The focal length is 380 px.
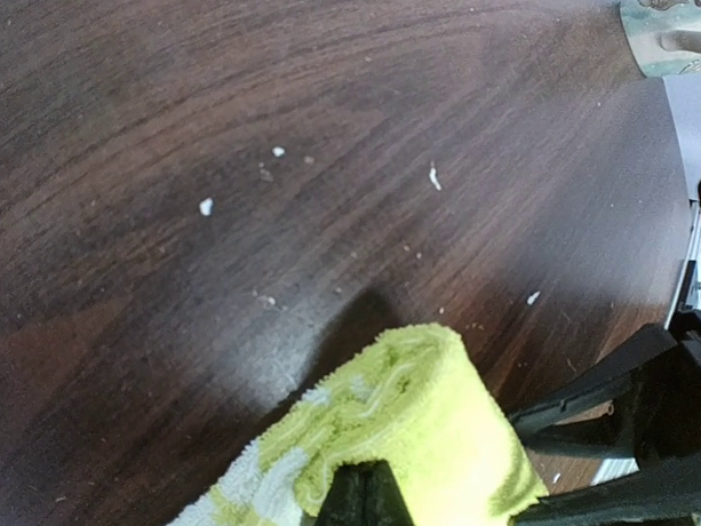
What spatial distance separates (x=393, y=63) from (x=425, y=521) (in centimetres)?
13.4

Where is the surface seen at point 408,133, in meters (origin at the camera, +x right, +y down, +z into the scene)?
(0.017, -0.038, 0.107)

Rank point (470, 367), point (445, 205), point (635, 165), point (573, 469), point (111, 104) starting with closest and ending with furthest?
point (111, 104) < point (470, 367) < point (445, 205) < point (573, 469) < point (635, 165)

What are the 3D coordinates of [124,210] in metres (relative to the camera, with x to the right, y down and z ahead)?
(-0.047, -0.011, 0.070)

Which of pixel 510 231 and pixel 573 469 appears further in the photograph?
pixel 573 469

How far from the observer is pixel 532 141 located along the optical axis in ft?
0.462

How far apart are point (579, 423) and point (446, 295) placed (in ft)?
0.306

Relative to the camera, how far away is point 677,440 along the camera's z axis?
104 millimetres

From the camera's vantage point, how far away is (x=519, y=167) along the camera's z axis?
0.136 metres

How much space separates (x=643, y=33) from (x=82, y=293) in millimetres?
379

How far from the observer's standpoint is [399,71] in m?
0.105

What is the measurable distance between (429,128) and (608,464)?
0.285 m

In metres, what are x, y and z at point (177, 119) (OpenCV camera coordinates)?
(-0.038, -0.032, 0.075)

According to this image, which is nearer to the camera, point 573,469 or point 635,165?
point 573,469

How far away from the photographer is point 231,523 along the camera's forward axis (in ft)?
0.254

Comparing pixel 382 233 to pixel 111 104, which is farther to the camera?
pixel 382 233

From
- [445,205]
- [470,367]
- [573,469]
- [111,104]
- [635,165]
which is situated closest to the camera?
[111,104]

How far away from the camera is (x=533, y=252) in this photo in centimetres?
14.2

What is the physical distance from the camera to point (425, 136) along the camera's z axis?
0.111 metres

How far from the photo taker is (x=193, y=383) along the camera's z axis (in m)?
0.079

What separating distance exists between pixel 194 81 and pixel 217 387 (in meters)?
0.070

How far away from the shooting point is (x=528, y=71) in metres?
0.141
